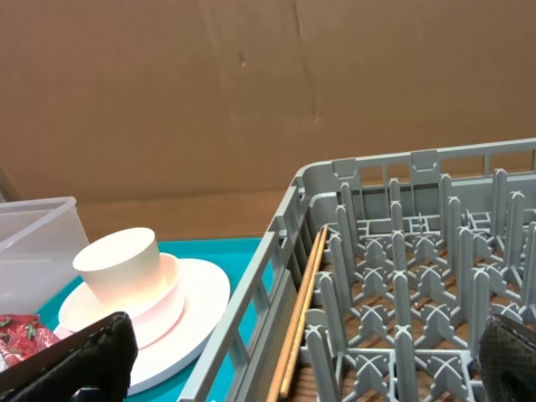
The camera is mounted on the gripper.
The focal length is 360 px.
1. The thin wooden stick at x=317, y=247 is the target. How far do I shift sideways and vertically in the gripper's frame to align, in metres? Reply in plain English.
Aligning the claw with the thin wooden stick at x=317, y=247 in gripper coordinates takes 0.011m to the right and 0.159m down.
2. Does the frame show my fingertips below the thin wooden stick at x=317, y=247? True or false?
True.
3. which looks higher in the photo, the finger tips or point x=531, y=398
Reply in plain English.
In the photo, the finger tips appear higher than point x=531, y=398.
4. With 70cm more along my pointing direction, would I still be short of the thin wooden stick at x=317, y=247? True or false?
False.
